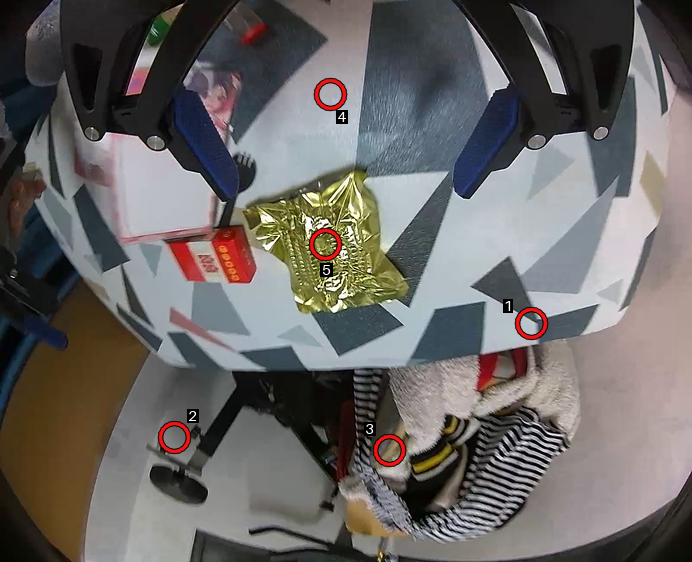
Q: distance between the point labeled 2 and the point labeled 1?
1.235 metres
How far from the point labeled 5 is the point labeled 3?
0.405 metres
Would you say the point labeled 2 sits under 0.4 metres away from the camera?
no
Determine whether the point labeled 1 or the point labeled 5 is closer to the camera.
the point labeled 5
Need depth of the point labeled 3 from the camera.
0.406 metres
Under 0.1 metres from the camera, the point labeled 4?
no
